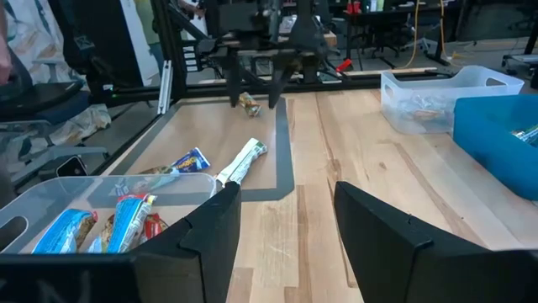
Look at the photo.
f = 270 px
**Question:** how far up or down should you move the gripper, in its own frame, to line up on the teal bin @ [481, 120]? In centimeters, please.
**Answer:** 3.6 cm down

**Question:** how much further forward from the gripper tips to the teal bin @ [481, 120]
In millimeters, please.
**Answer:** 264 mm

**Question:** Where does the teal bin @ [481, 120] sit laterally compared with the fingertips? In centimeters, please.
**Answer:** 28.0 cm right

